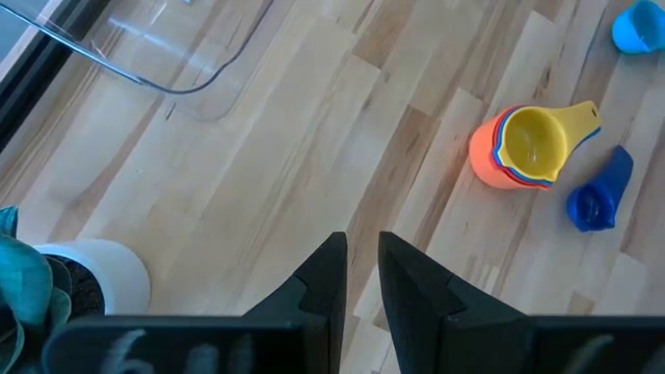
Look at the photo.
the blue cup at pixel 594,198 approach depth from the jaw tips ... 267 mm
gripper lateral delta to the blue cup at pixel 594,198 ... right by 293 mm
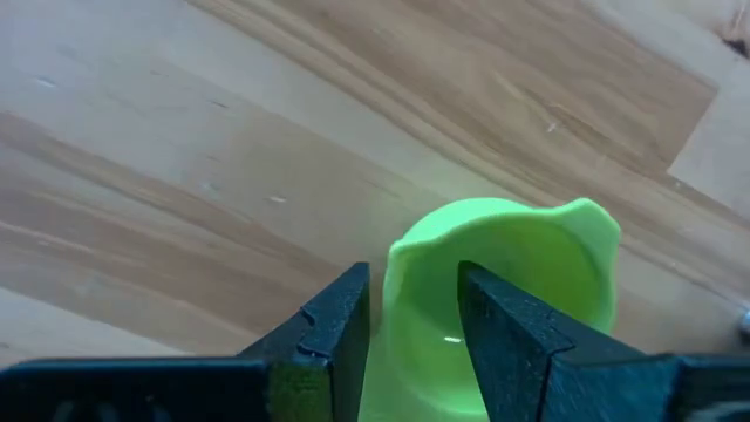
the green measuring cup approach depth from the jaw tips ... 8 mm
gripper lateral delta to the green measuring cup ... right by 39 mm
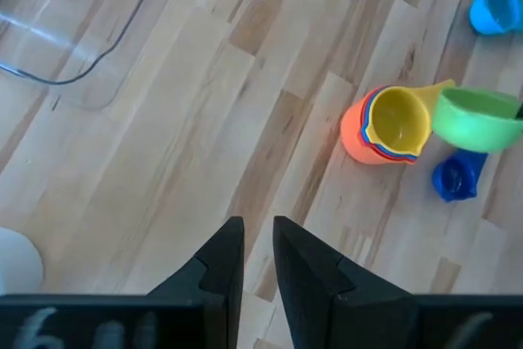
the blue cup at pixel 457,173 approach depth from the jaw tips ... 277 mm
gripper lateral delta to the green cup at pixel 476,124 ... right by 171 mm
